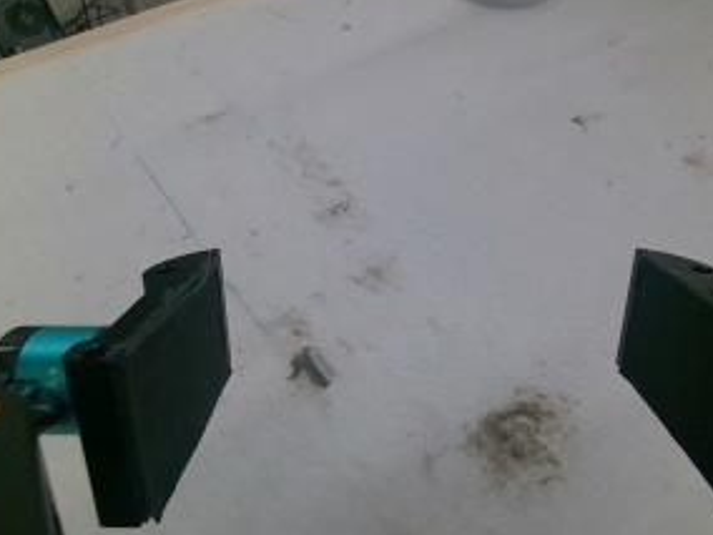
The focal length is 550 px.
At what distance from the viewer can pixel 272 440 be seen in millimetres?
160

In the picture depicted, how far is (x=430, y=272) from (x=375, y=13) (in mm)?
212

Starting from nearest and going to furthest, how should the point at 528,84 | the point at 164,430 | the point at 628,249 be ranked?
1. the point at 164,430
2. the point at 628,249
3. the point at 528,84

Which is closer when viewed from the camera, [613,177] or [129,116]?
[613,177]

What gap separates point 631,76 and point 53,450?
0.290 m

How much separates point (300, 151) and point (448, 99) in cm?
7.8

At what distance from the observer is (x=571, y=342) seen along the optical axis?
0.171 metres

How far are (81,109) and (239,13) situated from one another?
4.81 inches

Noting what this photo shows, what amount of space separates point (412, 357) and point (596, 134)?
0.140m

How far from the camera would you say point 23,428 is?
0.064m

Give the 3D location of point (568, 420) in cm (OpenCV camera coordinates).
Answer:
(6.1, 4.4, 15.4)

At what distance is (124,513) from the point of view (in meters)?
0.074

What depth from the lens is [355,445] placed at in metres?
0.156

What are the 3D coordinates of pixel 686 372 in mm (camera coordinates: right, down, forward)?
(53, 17, 85)

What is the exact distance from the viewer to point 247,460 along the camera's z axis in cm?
15.7

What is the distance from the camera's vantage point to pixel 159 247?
0.220 metres

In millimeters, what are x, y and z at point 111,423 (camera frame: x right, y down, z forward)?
(-32, 20, 71)

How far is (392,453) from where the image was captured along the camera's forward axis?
0.504 feet

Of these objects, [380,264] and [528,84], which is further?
[528,84]

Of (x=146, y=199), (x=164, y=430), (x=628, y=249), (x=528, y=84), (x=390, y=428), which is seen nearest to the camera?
(x=164, y=430)

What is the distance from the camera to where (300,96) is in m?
0.283

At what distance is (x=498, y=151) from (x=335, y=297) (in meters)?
0.103

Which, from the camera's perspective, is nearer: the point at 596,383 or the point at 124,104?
the point at 596,383
